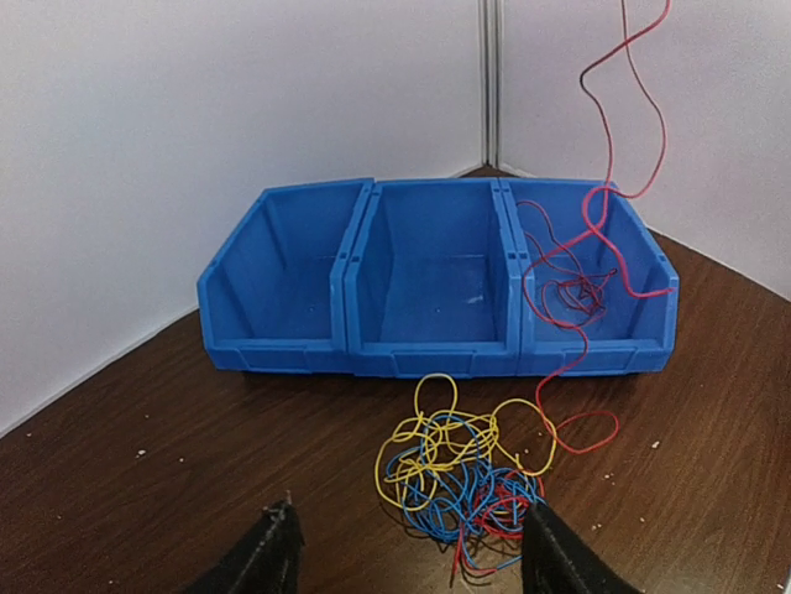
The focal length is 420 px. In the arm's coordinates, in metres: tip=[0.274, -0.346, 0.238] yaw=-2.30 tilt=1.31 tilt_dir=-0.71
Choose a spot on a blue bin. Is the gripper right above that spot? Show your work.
Blue bin: pixel (433, 275)
Where the gripper would land: below the image
Offset right in the image: about 0.015 m
Offset up in the image: about 0.401 m
Image right, in the arm's axes = (cos(yaw), sin(yaw)) = (cos(-2.30), sin(-2.30)) = (-0.666, -0.746)
Image up, in the arm's axes = (-sin(yaw), cos(yaw)) = (0.746, -0.666)
Move = offset right * image right + offset up * image up = 0.015 * (-0.666, -0.746) + 0.401 * (0.746, -0.666) = (0.289, -0.278) m
Goal = tip + move = (0.274, -0.346) + (0.289, -0.278) = (0.563, -0.624) m
Length of the move = sqrt(0.289^2 + (-0.278)^2) = 0.401 m
Lined up (within 0.02 m)? 0.401 >= 0.02, so no
